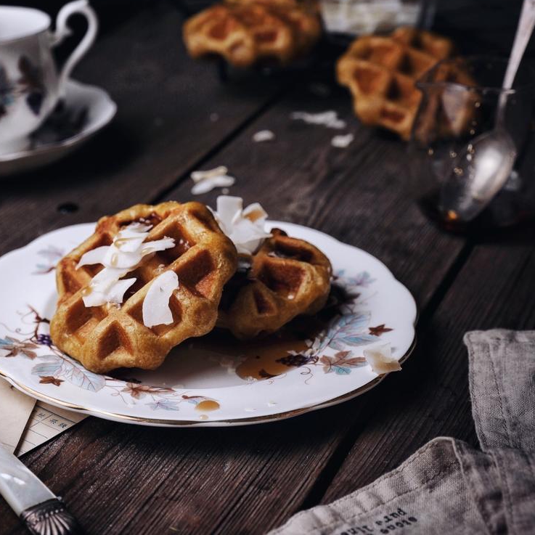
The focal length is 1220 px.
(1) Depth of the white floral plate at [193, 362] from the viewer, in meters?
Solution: Around 0.544 m.
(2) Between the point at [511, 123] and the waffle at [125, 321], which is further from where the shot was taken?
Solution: The point at [511, 123].
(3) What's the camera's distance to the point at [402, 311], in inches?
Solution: Around 21.8 in.
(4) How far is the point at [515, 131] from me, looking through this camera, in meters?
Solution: Around 0.674 m.
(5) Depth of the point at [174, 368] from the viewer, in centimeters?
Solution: Around 54.1 cm.
